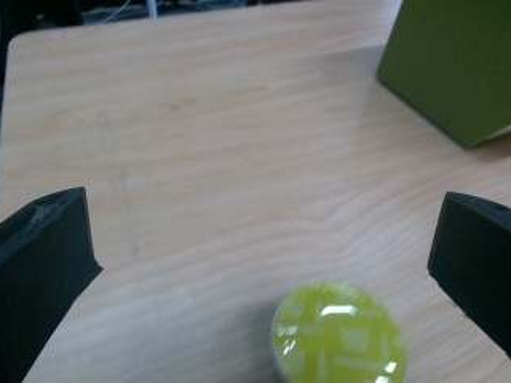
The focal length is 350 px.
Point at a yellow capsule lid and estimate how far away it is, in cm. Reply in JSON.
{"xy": [334, 331], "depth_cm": 14.3}
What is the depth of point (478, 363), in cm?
17.1
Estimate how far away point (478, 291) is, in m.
0.07
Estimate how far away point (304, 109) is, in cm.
31.3
